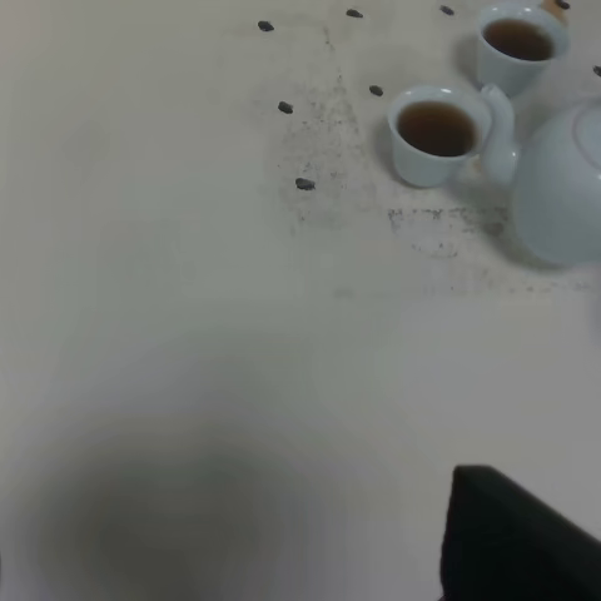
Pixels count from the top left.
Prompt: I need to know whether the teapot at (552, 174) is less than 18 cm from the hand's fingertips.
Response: no

